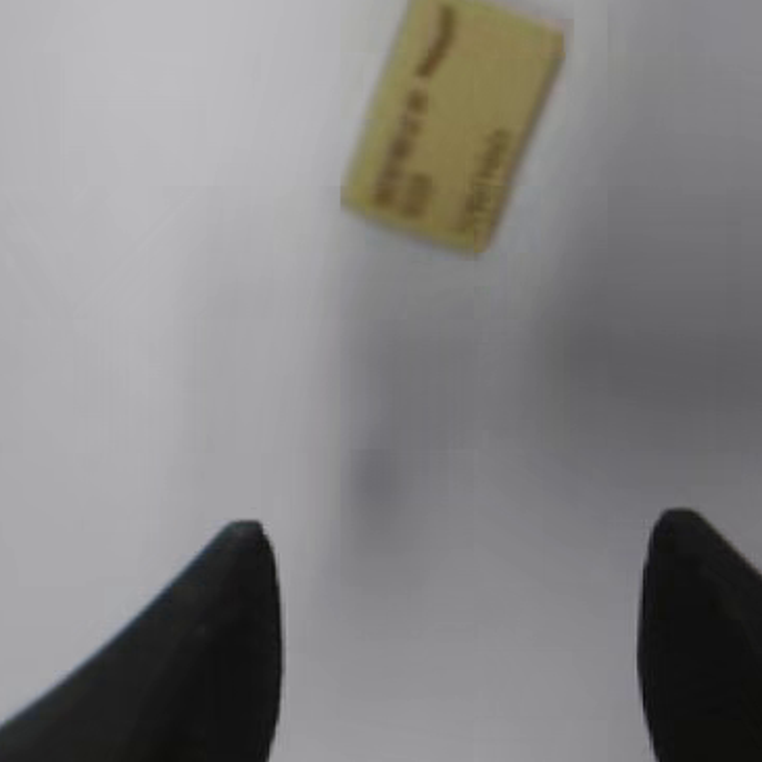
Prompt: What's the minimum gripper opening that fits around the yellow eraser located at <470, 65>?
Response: 2.1 centimeters

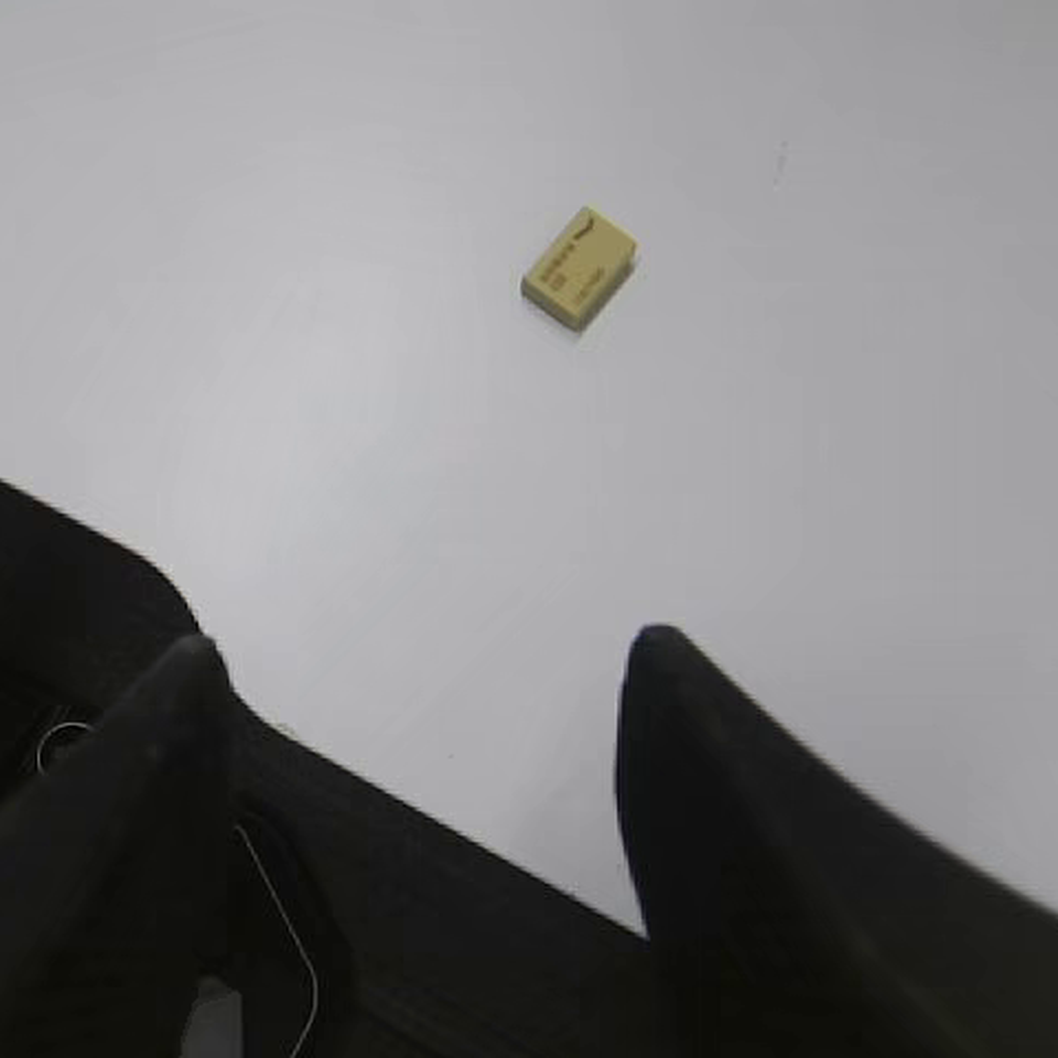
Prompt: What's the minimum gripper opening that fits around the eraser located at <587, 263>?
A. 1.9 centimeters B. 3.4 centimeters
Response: B

